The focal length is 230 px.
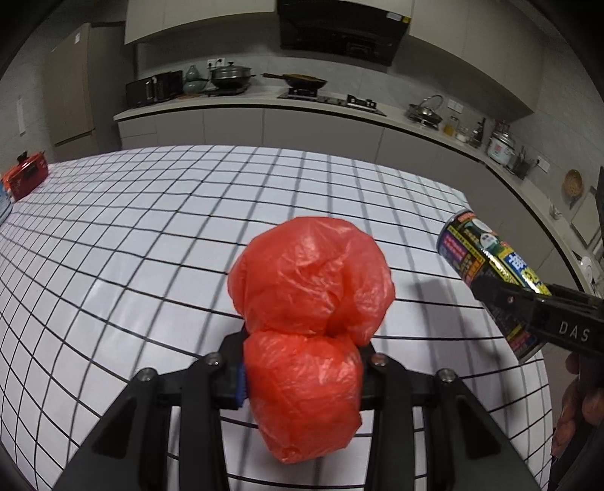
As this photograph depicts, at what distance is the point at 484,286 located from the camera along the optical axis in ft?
0.417

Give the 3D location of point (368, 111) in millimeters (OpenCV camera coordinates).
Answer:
(476, -938, 1220)

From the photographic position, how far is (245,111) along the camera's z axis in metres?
1.241

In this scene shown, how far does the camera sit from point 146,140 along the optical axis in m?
1.388

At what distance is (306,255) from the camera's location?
3.58 inches

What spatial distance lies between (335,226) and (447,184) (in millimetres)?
1802

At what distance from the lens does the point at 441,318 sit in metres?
0.182

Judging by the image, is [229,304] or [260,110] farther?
[260,110]

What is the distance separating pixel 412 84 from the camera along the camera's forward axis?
4.307ft

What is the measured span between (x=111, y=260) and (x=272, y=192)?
21.8cm

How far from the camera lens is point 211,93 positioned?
51.87 inches

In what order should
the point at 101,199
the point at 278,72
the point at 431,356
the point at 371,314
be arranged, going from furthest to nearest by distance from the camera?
1. the point at 278,72
2. the point at 101,199
3. the point at 431,356
4. the point at 371,314

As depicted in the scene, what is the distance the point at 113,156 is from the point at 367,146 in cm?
139.6

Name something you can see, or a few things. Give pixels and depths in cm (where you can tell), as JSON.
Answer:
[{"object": "crumpled red-orange plastic bag", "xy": [308, 287], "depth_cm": 8.5}, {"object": "can", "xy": [487, 276], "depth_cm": 12.5}, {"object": "black grid", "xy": [151, 234], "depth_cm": 22.4}, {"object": "small red box", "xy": [26, 176]}]

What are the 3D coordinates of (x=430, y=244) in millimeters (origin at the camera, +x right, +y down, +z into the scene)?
(172, -17, 257)

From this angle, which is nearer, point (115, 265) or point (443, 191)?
point (115, 265)

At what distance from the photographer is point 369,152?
1.362 metres

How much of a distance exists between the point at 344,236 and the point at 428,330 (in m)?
0.142
